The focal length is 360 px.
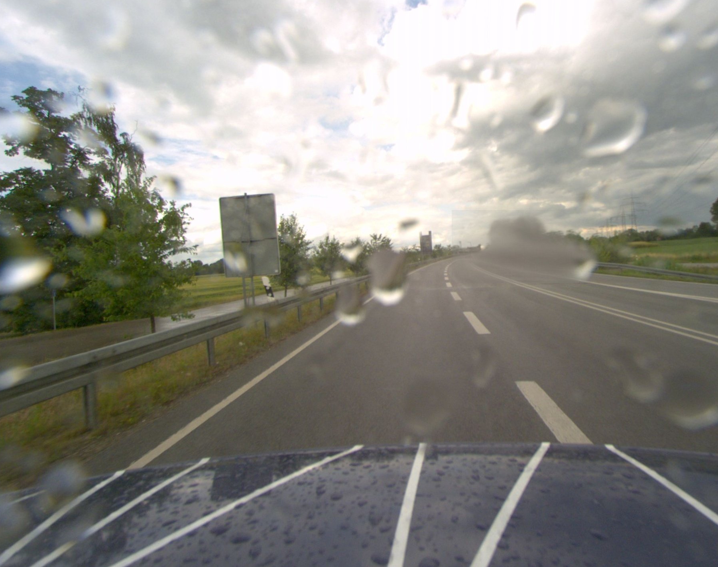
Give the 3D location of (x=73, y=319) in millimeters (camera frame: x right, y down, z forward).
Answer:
(-18919, 2353, 28964)

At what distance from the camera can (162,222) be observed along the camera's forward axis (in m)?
13.1

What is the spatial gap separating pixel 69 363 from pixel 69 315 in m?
17.0

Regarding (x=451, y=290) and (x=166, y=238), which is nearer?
(x=166, y=238)

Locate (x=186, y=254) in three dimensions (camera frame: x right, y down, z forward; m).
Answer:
(-5.63, -1.02, 13.53)

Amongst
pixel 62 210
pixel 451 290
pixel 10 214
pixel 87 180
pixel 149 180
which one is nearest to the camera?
pixel 149 180

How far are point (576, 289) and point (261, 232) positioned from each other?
13421 millimetres

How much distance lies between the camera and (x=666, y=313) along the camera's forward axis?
28.3 ft

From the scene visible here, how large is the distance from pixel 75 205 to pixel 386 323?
101 feet

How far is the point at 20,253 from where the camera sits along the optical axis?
2832 cm

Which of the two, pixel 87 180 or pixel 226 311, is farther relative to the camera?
pixel 87 180

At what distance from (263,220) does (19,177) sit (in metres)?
28.9

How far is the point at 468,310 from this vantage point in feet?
36.4

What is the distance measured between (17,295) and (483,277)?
31084mm

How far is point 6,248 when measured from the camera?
28.4 metres

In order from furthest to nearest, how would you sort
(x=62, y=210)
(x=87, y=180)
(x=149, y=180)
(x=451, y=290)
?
(x=87, y=180), (x=62, y=210), (x=451, y=290), (x=149, y=180)

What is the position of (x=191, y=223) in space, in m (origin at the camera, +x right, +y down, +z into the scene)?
(-5.45, -2.05, 13.37)

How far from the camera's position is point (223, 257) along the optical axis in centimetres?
1112

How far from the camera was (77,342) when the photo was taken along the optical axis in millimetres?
21878

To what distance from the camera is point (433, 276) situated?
97.0 feet

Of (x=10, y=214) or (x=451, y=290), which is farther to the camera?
(x=10, y=214)

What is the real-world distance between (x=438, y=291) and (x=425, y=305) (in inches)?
190

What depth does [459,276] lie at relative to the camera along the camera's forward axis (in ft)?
90.7
